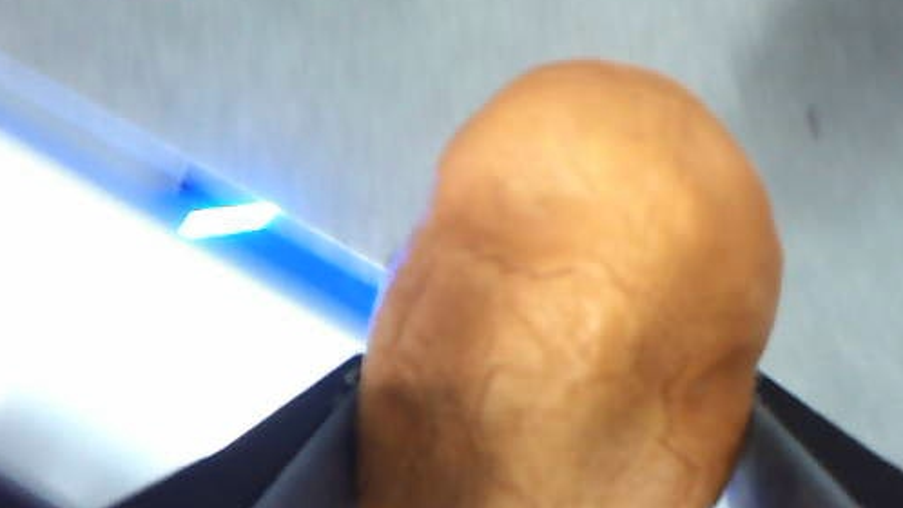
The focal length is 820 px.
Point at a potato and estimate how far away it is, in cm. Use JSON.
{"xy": [568, 336], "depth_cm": 9.1}
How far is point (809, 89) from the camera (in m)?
0.290
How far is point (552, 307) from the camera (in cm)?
9.2
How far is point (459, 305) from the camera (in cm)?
9.6
